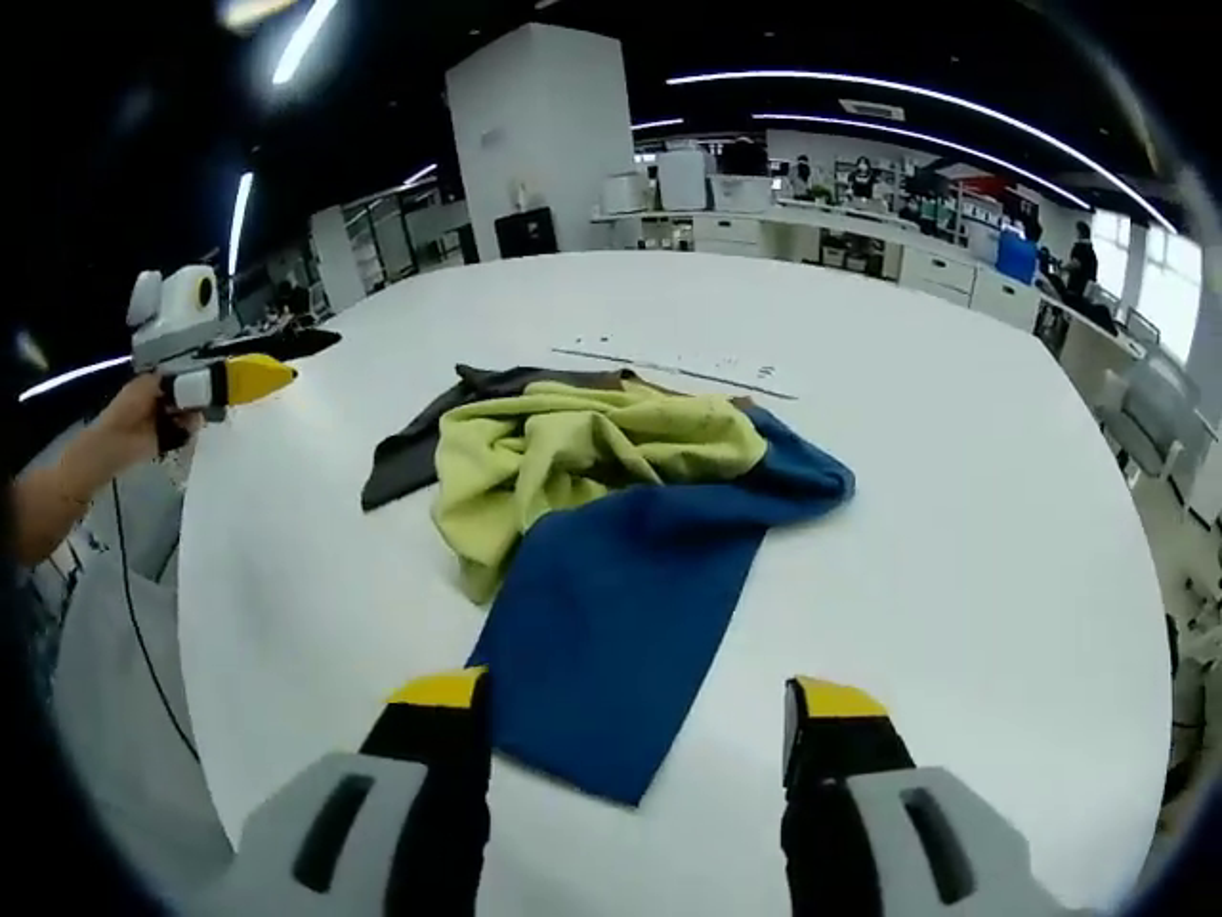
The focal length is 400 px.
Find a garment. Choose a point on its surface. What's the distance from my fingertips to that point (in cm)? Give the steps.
Where the fingertips would meet: at (662, 656), depth ~ 12.8 cm
Garment: at (617, 600), depth ~ 19.0 cm
Forward = object depth - fingertip depth = 19.0 - 12.8 = 6.2 cm
Right of the fingertips ~ -1.7 cm
Down from the fingertips ~ -0.3 cm
Distance = sqrt(forward**2 + right**2 + down**2) = sqrt(6.2**2 + (-1.7)**2 + (-0.3)**2) = 6.4 cm
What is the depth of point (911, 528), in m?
0.214
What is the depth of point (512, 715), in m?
0.152
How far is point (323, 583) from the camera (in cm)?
23.4
